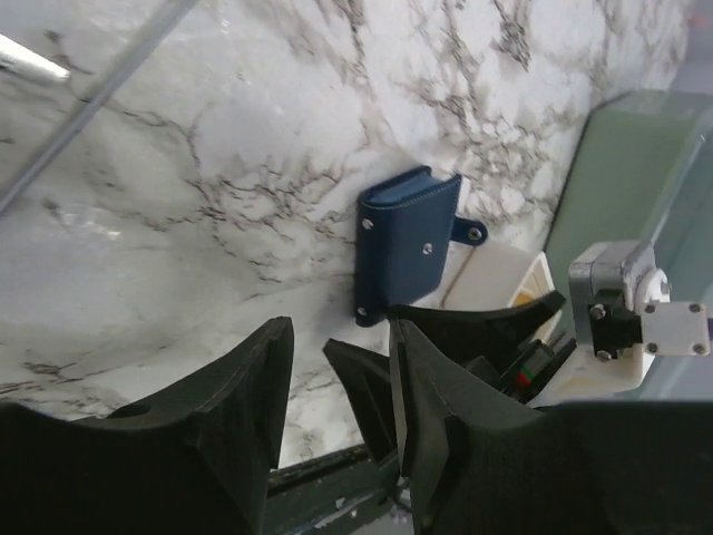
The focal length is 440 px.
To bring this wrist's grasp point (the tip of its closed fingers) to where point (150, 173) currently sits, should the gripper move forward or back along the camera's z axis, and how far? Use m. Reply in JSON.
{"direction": "forward", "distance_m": 0.022}

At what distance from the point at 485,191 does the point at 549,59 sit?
12.7cm

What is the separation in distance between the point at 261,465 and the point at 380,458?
15.5cm

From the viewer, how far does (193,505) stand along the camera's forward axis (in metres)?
0.067

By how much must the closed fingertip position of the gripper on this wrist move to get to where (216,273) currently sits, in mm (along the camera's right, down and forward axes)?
(-65, -18, 68)

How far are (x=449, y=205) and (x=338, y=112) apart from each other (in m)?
0.113

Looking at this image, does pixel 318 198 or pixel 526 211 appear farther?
pixel 526 211

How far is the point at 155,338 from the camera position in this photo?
207 mm

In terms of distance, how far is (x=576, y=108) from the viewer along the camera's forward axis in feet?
1.587

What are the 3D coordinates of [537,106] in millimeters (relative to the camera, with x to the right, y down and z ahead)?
(167, -157, 408)

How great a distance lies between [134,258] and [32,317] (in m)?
0.041

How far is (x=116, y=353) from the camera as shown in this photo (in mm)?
195

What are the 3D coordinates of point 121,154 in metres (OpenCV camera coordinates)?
(-0.088, -0.044, 0.161)

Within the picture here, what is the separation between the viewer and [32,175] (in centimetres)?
14.3

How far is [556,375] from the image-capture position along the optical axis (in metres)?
0.213

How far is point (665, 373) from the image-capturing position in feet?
1.933

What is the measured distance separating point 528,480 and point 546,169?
1.687 ft

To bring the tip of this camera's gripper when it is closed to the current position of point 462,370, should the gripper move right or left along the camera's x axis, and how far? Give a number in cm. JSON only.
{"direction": "right", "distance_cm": 2.9}

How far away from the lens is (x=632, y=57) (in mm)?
553

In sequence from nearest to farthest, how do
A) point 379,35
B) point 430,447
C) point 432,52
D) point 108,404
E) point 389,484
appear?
point 430,447, point 108,404, point 379,35, point 432,52, point 389,484

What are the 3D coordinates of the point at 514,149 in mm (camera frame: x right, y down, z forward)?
(145, -116, 411)

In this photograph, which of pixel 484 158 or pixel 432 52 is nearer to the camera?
pixel 432 52

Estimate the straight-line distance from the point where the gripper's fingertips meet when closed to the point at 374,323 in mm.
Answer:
177

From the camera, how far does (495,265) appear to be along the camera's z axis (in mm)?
416

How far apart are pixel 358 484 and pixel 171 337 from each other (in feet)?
1.180

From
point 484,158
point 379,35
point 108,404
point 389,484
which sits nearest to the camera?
point 108,404
